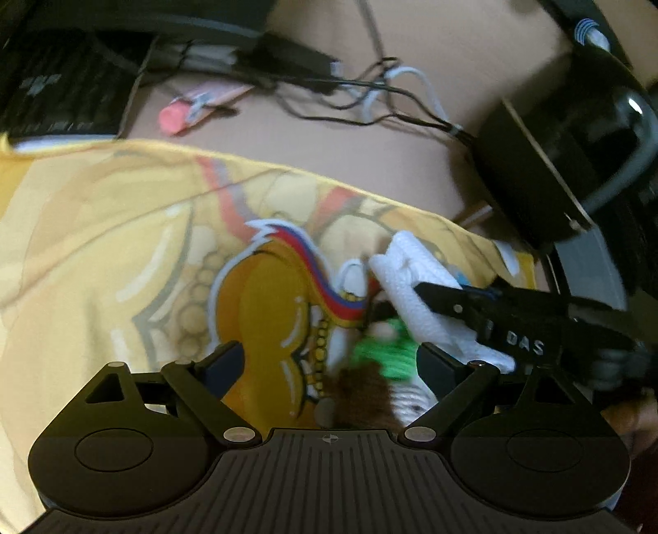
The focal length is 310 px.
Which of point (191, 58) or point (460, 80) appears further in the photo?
point (460, 80)

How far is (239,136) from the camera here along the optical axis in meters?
0.262

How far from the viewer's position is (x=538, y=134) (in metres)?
0.241

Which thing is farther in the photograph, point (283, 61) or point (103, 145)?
point (283, 61)

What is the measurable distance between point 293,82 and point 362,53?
0.348 feet

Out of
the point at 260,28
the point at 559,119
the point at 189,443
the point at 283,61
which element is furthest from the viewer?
the point at 283,61

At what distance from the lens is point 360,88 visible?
1.265 feet

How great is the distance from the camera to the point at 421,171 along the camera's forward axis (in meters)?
0.369

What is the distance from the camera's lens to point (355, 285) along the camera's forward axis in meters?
0.246

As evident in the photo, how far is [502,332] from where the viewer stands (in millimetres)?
134

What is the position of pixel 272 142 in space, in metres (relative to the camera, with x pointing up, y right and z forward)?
(0.124, -0.056, 0.276)

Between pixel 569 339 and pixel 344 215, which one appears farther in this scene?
pixel 344 215

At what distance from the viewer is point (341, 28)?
0.301 meters

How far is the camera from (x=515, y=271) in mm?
371

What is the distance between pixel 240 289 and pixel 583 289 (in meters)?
0.480

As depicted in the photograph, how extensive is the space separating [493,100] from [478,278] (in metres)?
0.296

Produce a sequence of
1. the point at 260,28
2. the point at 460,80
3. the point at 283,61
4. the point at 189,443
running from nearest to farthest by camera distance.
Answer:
1. the point at 189,443
2. the point at 260,28
3. the point at 283,61
4. the point at 460,80

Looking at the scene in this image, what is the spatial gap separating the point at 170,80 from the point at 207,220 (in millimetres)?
188

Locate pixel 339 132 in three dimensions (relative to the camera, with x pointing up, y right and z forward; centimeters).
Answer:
(15.9, 1.1, 32.8)

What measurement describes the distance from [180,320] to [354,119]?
309mm

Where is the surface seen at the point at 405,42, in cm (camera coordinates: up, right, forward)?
(30.4, 10.0, 31.9)

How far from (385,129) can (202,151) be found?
24.7cm

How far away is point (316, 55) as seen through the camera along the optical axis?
317mm
